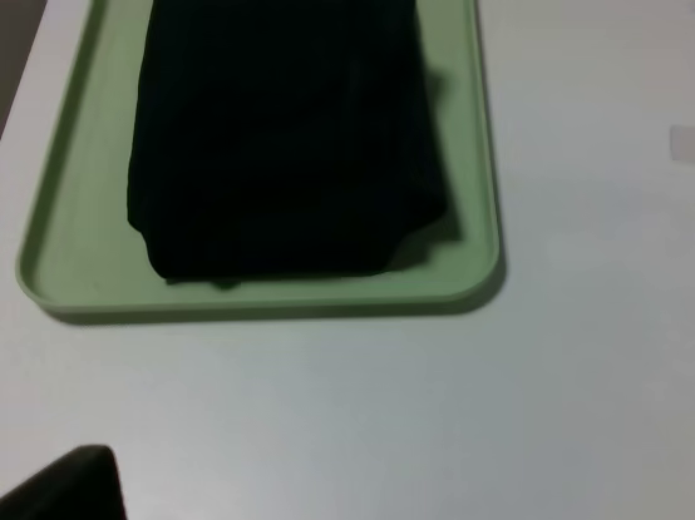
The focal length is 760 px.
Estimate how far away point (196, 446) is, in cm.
38.1
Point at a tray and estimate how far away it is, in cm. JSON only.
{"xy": [82, 266], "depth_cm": 43.6}
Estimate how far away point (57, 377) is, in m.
0.403
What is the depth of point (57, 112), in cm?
49.0
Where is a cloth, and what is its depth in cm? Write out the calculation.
Position in the image: (285, 149)
Edges: (133, 139), (434, 139)
Span in pixels = 434 − 133 = 301 px
Physical span ≈ 16.6 cm
Distance = focal length × physical span / span in pixels = 760 × 16.6 / 301 = 41.9 cm
